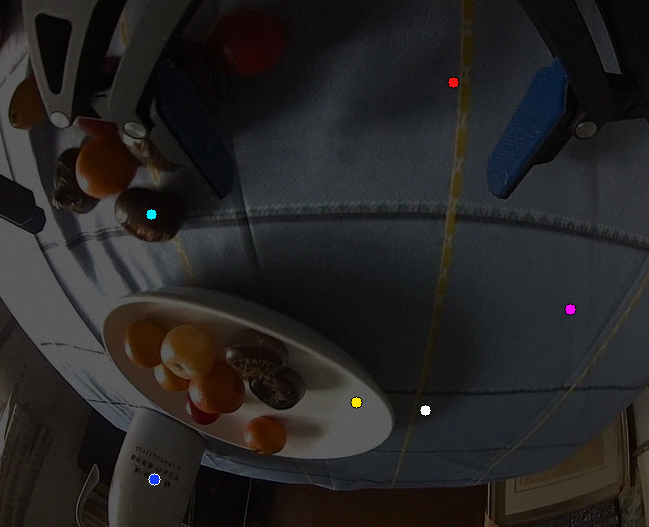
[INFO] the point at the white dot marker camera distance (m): 0.259
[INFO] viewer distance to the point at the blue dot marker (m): 0.333
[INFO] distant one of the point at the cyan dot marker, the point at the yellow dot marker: point at the yellow dot marker
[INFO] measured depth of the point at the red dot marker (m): 0.103
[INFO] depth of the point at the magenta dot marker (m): 0.160
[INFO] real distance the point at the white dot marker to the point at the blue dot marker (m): 0.408
